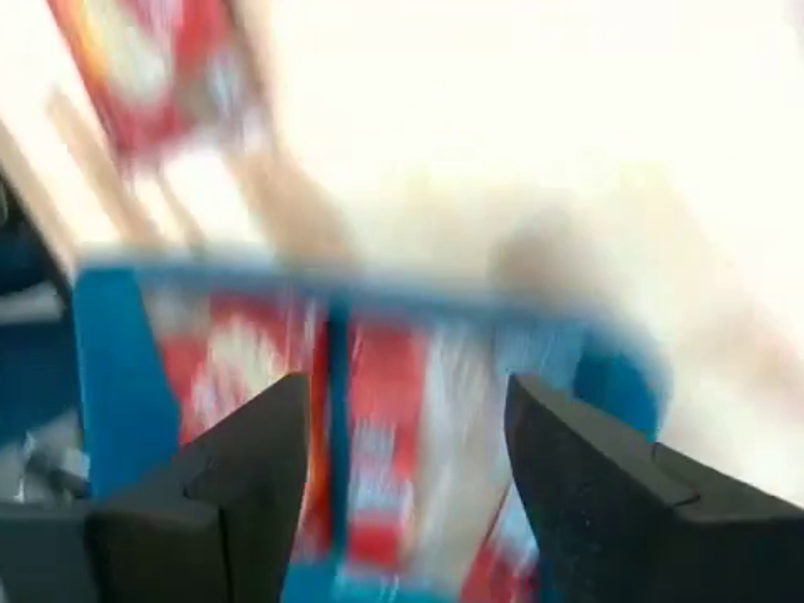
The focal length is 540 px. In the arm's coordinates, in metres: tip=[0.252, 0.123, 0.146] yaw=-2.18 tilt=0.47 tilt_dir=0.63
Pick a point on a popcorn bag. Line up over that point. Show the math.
Popcorn bag: pixel (159, 49)
Spot straight below the gripper: (520, 285)
Gap right in the image ≈ -0.190 m
Gap up in the image ≈ 0.112 m
Image right, in the arm's axes = (cos(yaw), sin(yaw)) = (cos(-2.18), sin(-2.18)) = (-0.572, -0.820)
Image up, in the arm's axes = (-sin(yaw), cos(yaw)) = (0.820, -0.572)
Move = gap right × image right + gap up × image up = -0.190 × (-0.572, -0.820) + 0.112 × (0.820, -0.572) = (0.201, 0.092) m
New position = tip + move = (0.252, 0.123) + (0.201, 0.092) = (0.453, 0.215) m
Length of the move = √(0.201² + 0.092²) = 0.221 m
Lined up before the move (within 0.02 m)? 0.221 ≥ 0.02, so no
